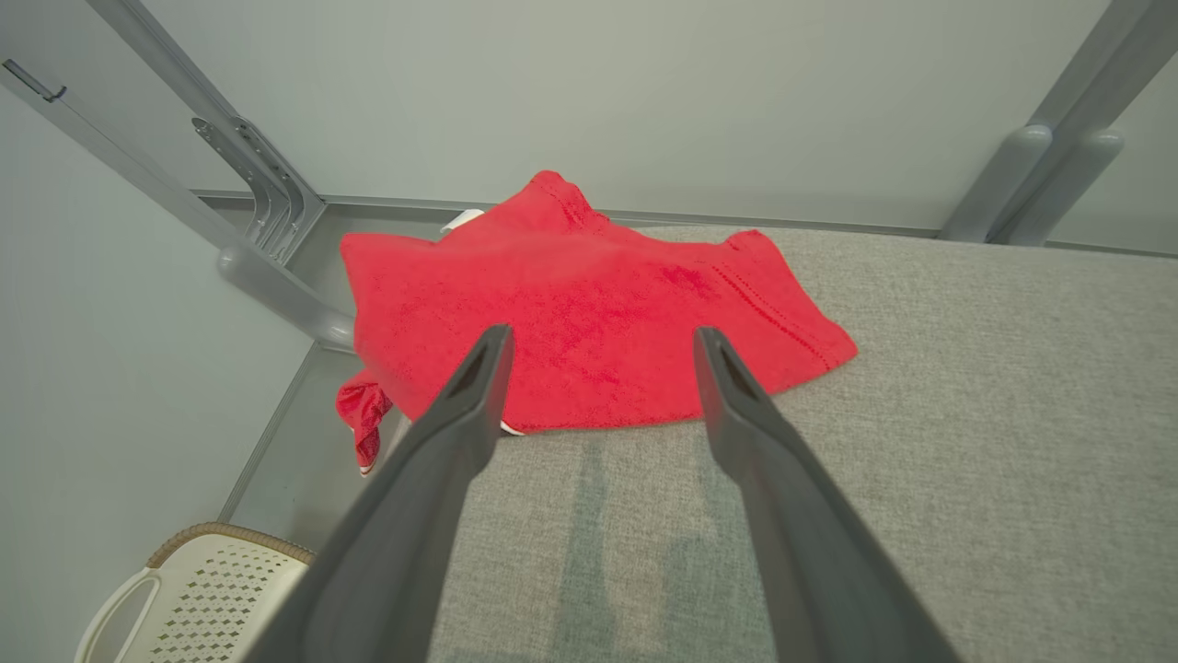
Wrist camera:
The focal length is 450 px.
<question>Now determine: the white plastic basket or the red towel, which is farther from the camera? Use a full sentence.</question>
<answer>Checking the white plastic basket against the red towel, the farther from the camera turns out to be the white plastic basket.</answer>
